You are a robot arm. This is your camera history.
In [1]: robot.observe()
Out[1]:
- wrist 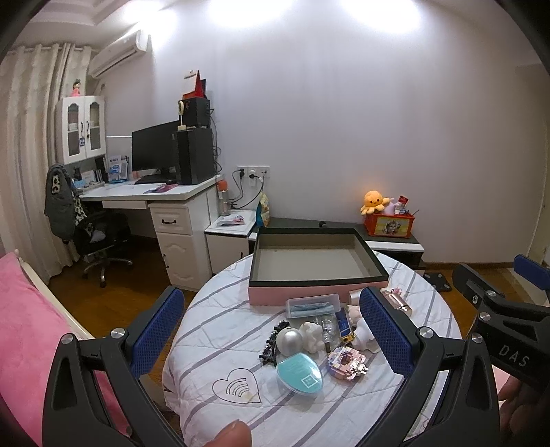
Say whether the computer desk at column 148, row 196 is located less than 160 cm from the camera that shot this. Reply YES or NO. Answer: YES.
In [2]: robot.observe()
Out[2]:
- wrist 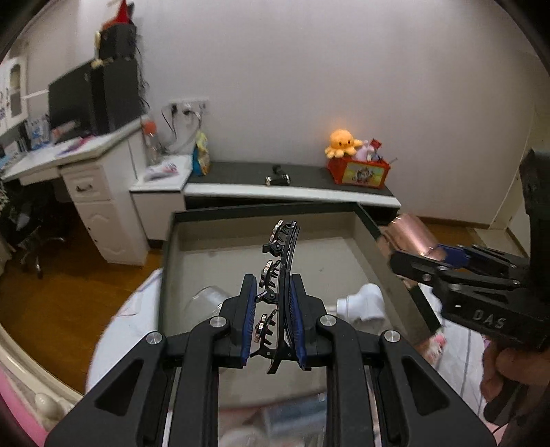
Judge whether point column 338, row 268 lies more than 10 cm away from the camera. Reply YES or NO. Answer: YES.
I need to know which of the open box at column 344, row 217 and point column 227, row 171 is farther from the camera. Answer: Point column 227, row 171, it's more distant.
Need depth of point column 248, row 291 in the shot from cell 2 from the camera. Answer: Close to 9.8 cm.
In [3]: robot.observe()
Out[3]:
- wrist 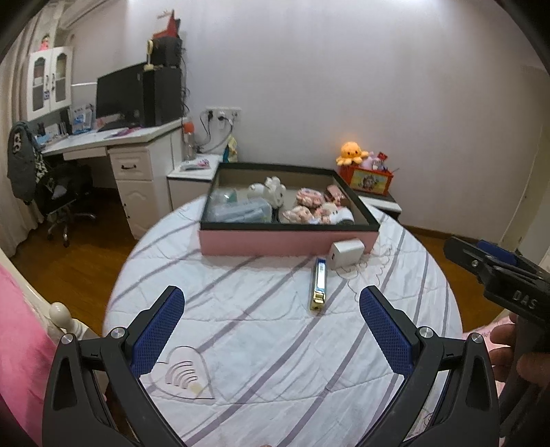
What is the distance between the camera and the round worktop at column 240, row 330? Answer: Roughly 21.3 cm.
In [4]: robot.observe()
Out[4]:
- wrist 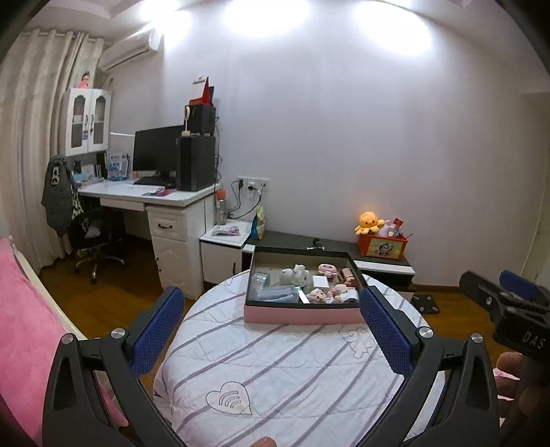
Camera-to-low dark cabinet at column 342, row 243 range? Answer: I'd estimate 151.3 cm.
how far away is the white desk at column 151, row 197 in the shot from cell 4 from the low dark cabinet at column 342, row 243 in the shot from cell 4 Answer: About 135.5 cm.
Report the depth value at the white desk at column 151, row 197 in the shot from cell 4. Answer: Approximately 114.0 cm.
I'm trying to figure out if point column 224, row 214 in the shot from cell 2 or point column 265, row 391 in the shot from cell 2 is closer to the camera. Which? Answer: Looks like point column 265, row 391 in the shot from cell 2.
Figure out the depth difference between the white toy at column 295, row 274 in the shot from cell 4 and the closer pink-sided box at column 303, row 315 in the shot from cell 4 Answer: The gap is 9.0 cm.
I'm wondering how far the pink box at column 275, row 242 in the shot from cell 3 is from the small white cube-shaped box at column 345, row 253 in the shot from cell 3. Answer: 10.1 cm or so.
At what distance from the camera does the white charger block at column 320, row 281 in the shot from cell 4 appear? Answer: The depth is 50.5 cm.
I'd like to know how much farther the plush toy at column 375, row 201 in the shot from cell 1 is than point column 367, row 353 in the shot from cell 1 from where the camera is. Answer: That's about 99.8 cm.
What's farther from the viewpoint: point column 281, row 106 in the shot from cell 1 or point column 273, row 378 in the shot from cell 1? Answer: Point column 281, row 106 in the shot from cell 1 lies farther out.
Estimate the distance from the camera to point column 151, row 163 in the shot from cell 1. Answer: 147.3 cm, roughly.
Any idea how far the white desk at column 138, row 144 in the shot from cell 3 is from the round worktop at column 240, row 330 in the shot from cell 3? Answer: Looks like 107.1 cm.
